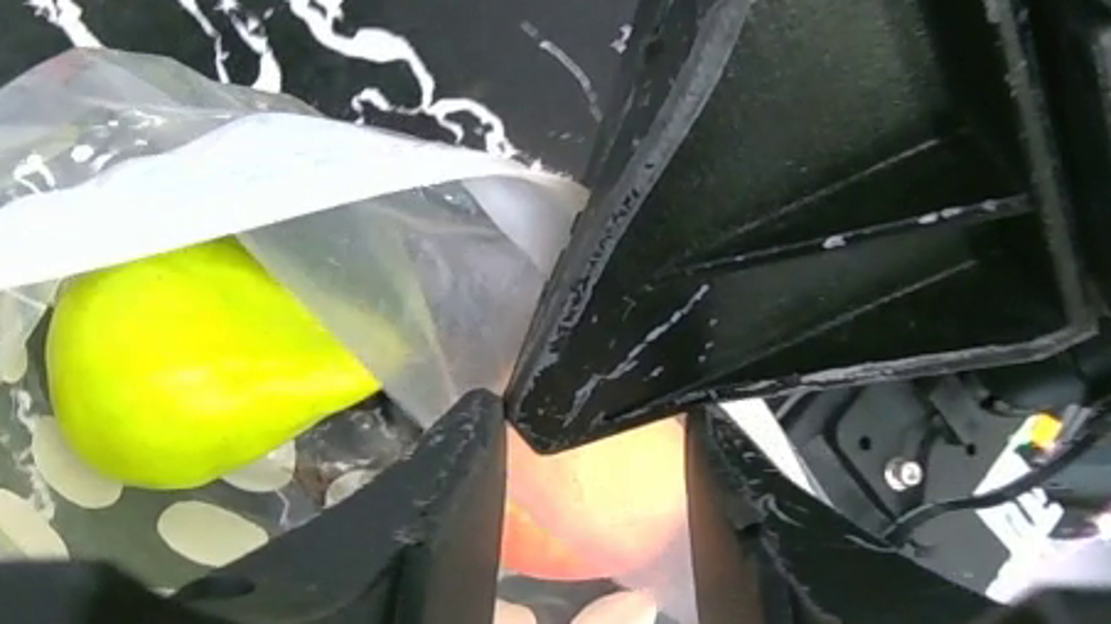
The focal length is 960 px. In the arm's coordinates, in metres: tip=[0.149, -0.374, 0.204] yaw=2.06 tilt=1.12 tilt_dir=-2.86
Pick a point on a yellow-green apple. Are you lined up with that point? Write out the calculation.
Yellow-green apple: pixel (192, 364)
Going straight down, the gripper lands at: (600, 425)
Error right in the picture ≈ -0.059 m
Error up in the picture ≈ 0.020 m
Picture right, in the arm's axes = (cos(yaw), sin(yaw)) = (cos(2.06), sin(2.06)) = (-0.470, 0.883)
Picture up, in the arm's axes = (-sin(yaw), cos(yaw)) = (-0.883, -0.470)
Move = error right × picture right + error up × picture up = -0.059 × (-0.470, 0.883) + 0.020 × (-0.883, -0.470) = (0.010, -0.061) m
New position = tip + move = (0.149, -0.374) + (0.010, -0.061) = (0.159, -0.435) m
Length of the move = √(0.010² + (-0.061)²) = 0.062 m
Lined up (within 0.02 m)? 0.062 ≥ 0.02, so no
